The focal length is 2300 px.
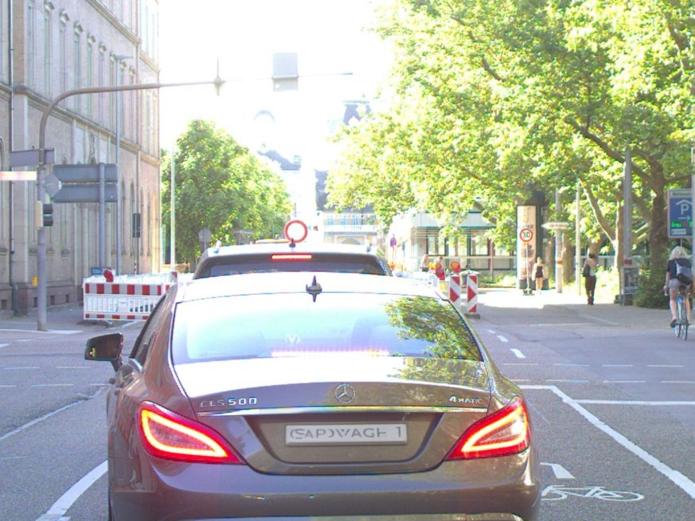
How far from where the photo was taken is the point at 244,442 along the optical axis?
9.20 meters

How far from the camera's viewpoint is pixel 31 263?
60.0m

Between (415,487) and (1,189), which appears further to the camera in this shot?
(1,189)

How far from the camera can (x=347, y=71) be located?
2021 inches

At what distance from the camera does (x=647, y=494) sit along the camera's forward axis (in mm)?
14802

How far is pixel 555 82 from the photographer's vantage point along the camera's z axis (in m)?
69.3

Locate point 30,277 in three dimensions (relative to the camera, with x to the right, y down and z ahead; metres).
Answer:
(-8.23, 0.44, 59.76)

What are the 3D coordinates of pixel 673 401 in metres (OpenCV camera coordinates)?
(3.46, 1.49, 24.33)

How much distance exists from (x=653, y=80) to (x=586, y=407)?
33843 mm

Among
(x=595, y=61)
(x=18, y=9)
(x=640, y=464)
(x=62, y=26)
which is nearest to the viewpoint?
(x=640, y=464)

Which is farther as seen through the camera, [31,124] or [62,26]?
[62,26]

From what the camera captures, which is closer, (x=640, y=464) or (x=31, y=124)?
(x=640, y=464)

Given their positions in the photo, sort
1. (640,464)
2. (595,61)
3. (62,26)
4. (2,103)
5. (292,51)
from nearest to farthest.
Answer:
1. (640,464)
2. (292,51)
3. (2,103)
4. (62,26)
5. (595,61)

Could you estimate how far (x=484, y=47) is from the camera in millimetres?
79767

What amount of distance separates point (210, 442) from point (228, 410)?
0.82ft

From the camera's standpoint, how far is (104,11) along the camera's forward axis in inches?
2870

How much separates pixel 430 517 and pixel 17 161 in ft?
163

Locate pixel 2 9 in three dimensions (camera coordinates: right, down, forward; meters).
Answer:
(-8.47, -6.14, 56.54)

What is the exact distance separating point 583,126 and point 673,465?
61156 millimetres

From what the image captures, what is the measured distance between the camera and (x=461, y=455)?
9211mm

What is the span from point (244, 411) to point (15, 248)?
49041mm

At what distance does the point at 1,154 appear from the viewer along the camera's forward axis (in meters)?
56.4

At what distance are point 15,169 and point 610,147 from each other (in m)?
24.0
